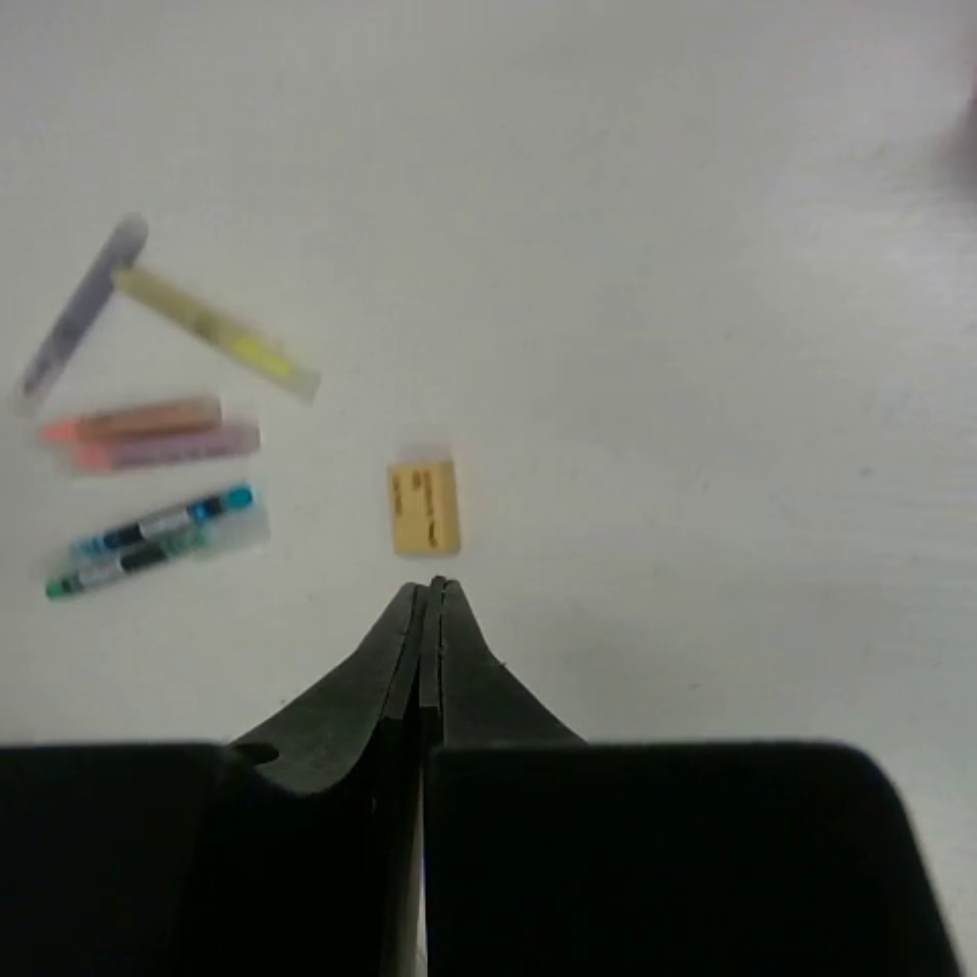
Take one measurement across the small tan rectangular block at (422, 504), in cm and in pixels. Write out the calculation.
Real span ≈ 2.3 cm
Edge pixels: (392, 507), (457, 501)
Span in the image = √((457 − 392)² + (507 − 501)²) = 65 px
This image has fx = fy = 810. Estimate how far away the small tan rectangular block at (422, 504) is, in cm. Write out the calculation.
Depth = focal length × real span / span in the image = 810 × 2.3 / 65 = 28.7 cm
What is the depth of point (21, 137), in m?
0.386
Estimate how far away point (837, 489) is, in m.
0.233
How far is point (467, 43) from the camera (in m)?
0.276
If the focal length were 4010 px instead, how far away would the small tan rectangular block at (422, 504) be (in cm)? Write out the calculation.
Depth = focal length × real span / span in the image = 4010 × 2.3 / 65 = 141.9 cm
